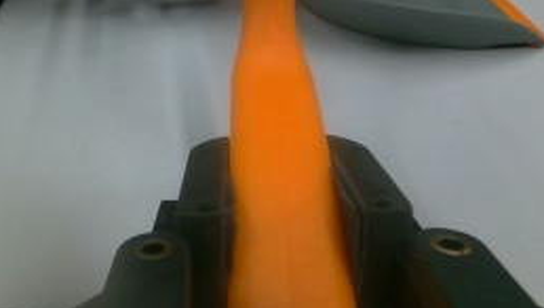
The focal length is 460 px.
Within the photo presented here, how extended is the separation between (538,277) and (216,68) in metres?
0.179

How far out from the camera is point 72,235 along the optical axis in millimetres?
179

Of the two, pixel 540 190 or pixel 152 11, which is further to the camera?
pixel 152 11

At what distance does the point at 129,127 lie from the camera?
22.4 cm

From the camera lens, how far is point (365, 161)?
0.093 metres

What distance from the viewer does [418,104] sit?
0.237 m

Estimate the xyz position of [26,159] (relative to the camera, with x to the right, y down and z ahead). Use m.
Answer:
(-0.117, 0.003, 0.209)

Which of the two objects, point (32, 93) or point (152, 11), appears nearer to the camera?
point (32, 93)

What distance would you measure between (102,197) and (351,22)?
175 mm

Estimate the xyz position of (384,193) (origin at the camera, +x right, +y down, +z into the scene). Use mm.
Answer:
(19, 7, 80)

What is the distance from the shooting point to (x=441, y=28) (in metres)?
0.257

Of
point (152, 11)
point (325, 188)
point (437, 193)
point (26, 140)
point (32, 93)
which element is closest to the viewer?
point (325, 188)

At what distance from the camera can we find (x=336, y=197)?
86 millimetres

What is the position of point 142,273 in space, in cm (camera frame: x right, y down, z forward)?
(-1.8, 1.7, 6.3)

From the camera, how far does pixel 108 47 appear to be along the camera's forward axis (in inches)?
10.82

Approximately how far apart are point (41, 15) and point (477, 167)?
11.24 inches

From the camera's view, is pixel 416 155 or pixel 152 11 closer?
pixel 416 155

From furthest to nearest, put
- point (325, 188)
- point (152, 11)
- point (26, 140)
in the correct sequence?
1. point (152, 11)
2. point (26, 140)
3. point (325, 188)

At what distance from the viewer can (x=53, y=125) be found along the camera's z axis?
8.86 inches

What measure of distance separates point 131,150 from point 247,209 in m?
0.145

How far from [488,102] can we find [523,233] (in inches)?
3.15

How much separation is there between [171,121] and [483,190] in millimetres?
145

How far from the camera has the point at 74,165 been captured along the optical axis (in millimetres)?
206
